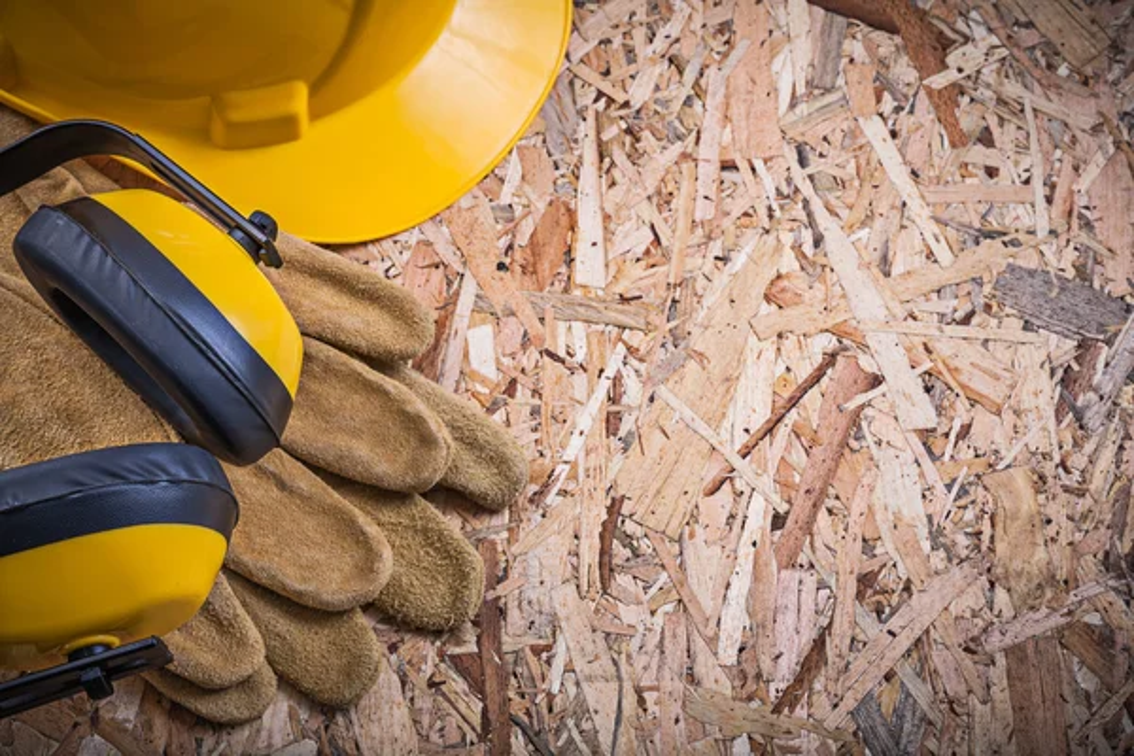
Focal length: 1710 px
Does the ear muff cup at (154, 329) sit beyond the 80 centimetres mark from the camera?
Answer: No.
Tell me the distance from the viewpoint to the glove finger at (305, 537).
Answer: About 58.4 centimetres.
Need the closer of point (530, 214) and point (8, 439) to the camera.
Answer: Point (8, 439).
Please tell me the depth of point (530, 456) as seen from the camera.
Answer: About 63.1 centimetres.
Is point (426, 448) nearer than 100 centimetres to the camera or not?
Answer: Yes.
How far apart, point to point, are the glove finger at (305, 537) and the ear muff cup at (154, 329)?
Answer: About 12.9 centimetres.
